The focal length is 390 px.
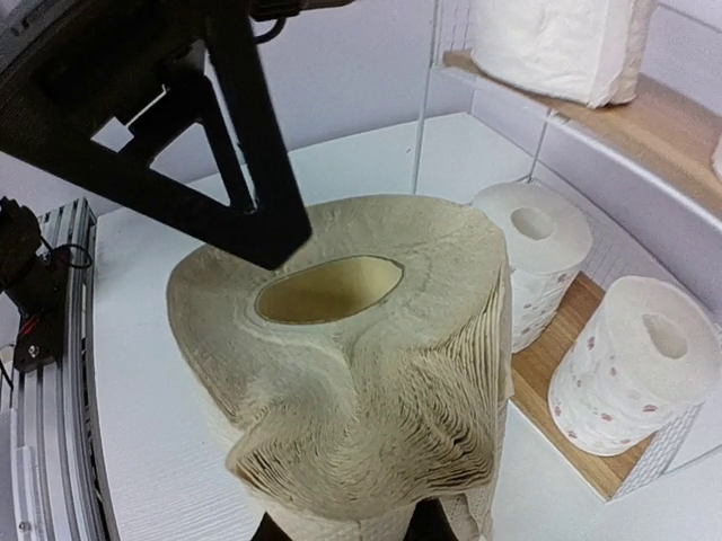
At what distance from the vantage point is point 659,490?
23.9 centimetres

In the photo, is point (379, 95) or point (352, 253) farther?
point (379, 95)

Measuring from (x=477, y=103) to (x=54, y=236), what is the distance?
0.798 m

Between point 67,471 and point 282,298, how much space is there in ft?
1.100

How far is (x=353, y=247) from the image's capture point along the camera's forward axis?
0.126 meters

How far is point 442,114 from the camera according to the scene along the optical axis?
0.711 meters

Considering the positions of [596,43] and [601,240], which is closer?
[596,43]

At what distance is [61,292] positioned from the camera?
0.394 m

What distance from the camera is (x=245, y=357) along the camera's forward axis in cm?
8.7

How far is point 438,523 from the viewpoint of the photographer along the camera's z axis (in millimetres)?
61

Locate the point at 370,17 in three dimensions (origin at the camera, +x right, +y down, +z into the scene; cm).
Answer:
(2.8, -40.4, 52.7)

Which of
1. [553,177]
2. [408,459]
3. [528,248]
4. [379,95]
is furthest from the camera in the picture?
[379,95]

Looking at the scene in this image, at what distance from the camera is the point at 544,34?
0.165 metres

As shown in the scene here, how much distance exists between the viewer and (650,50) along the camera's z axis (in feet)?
1.109

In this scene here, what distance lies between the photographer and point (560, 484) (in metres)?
0.262

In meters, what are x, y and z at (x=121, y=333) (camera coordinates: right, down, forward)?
(-0.260, 0.069, 0.379)

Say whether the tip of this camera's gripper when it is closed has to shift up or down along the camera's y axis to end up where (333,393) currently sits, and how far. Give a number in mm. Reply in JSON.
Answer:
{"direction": "up", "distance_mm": 28}

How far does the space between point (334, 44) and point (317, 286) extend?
550mm

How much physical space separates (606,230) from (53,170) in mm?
593

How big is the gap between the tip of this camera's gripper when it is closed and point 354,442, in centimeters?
3.6

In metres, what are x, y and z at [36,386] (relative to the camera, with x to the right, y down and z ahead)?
(-0.347, 0.126, 0.315)

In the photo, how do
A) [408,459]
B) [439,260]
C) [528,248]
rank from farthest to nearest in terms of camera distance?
1. [528,248]
2. [439,260]
3. [408,459]

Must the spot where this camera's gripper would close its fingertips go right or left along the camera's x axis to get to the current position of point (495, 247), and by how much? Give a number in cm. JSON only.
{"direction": "right", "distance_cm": 4.3}

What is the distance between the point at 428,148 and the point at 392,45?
0.190 meters

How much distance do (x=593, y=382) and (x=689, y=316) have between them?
0.099m

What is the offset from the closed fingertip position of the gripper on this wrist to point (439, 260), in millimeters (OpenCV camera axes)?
(26, -55, 18)

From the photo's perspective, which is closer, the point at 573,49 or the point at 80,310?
the point at 573,49
